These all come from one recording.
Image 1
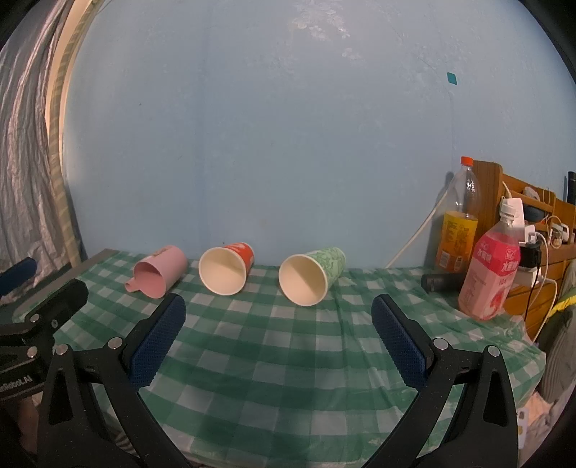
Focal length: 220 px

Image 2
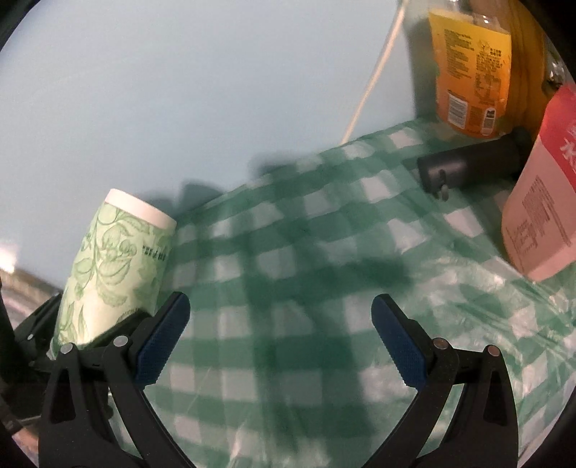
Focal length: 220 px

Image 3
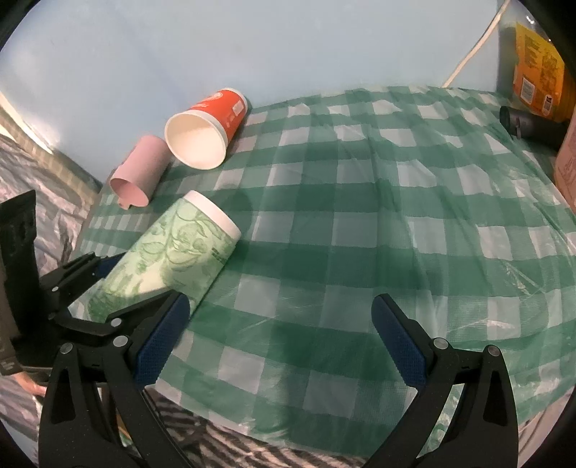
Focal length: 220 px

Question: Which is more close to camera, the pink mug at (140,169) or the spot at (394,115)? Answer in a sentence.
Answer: Pretty sure it's the spot at (394,115).

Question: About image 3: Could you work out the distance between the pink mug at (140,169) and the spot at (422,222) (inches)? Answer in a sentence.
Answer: The distance is about 13.0in.

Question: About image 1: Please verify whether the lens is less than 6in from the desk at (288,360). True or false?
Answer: false

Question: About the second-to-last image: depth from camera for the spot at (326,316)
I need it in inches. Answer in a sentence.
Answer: The camera is 6.2in from the spot at (326,316).

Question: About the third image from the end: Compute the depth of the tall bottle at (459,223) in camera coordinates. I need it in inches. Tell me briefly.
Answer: 13.1in, roughly.

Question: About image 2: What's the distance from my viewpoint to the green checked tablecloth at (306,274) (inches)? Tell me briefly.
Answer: 7.1in, roughly.

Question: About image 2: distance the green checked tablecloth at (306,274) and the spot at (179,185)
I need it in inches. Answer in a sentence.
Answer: I get 7.5in.

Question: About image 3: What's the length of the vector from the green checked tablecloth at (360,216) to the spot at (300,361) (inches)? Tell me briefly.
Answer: Around 4.5in.

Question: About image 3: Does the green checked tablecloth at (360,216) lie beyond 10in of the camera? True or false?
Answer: false

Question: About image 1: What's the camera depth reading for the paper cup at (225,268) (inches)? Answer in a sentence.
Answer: Its depth is about 16.3in.

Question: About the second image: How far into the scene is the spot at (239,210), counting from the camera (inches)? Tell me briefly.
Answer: Roughly 9.9in from the viewpoint.

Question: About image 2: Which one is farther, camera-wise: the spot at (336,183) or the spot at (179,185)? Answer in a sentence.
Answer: The spot at (179,185) is further.

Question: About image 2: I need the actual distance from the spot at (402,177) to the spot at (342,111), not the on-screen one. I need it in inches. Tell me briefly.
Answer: Around 3.7in, point to point.

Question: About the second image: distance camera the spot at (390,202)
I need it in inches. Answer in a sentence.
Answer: That's 6.9in.

